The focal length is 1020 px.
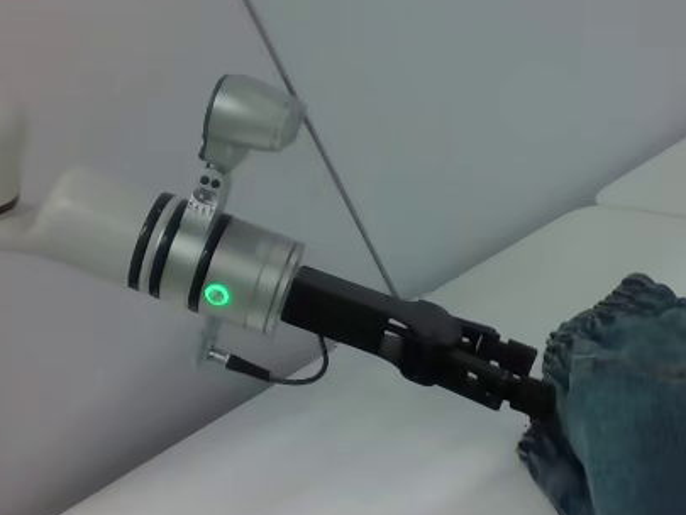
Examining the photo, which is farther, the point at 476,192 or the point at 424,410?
the point at 476,192

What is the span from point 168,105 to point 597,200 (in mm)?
386

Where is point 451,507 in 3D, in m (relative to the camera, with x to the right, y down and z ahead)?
(0.060, 0.139, 0.571)

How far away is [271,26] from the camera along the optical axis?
0.811m

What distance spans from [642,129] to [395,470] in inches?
17.59

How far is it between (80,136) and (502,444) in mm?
405

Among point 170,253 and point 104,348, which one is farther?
point 104,348

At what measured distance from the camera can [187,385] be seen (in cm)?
87.1

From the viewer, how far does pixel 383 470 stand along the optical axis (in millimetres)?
647

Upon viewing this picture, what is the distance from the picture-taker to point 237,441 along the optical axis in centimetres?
80.4

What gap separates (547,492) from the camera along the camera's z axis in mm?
525

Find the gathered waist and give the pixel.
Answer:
[620,337]

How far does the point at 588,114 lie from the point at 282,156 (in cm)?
28.0

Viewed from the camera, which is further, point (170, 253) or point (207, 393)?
point (207, 393)

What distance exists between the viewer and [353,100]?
842 mm

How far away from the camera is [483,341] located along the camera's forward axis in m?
0.544

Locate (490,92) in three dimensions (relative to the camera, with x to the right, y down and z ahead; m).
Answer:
(0.126, -0.142, 0.873)

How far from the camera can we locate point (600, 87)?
90.0cm
